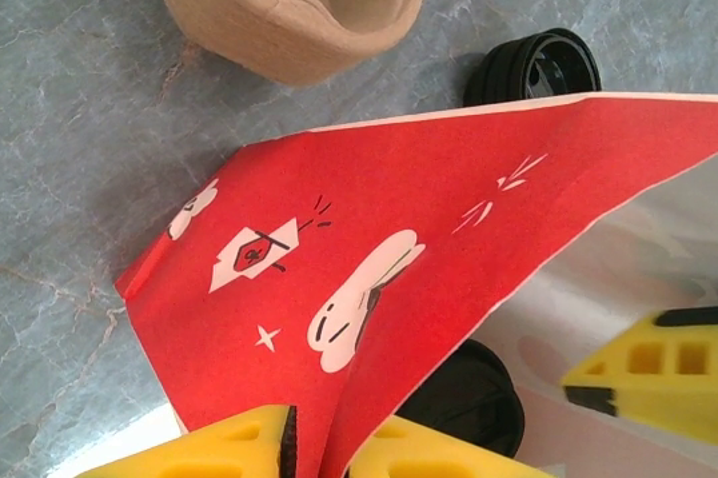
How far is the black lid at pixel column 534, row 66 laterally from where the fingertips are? 15.2 cm right
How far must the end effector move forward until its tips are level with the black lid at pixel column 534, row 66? 30.7 cm
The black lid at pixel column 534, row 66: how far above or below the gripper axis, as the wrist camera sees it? 1.9 cm up
